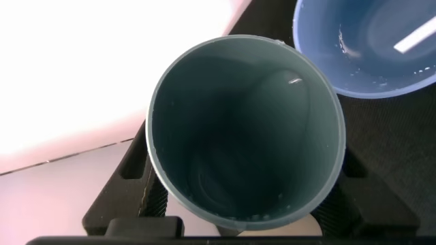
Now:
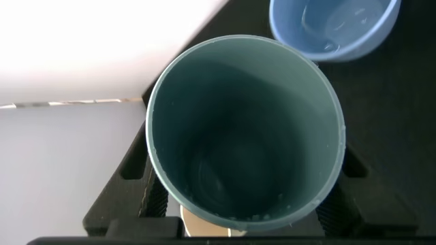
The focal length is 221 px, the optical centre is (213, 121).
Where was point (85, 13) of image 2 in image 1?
[94, 70]
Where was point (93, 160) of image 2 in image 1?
hidden
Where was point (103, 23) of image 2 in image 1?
[113, 75]
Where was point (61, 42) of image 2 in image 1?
[79, 101]
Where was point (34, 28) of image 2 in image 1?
[52, 95]
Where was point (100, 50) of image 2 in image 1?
[117, 99]
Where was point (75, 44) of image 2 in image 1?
[93, 99]
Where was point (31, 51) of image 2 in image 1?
[54, 115]
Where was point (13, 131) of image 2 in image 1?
[53, 190]
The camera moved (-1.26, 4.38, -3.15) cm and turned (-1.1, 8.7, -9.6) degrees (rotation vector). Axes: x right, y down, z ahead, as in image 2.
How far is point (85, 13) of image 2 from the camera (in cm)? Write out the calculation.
Same point in image 1: (94, 70)
Lens distortion: small
Corrected for the turn = (94, 70) rotated by (1.1, -8.7, 9.6) degrees = (58, 36)
Disparity in x = 58 - 85 = -27 px
Pixels from centre = 58 - 213 = -155 px
Depth = (focal length * move right - pixels from centre * move ahead) / disparity = (221 * (-1.26) - (-155) * (-3.15)) / (-27) = (-278.46 - 488.25) / (-27) = -766.71 / (-27) = 28.4 cm
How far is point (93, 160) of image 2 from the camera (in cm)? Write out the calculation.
Same point in image 1: hidden, so can't triangulate
Depth: about 40.6 cm
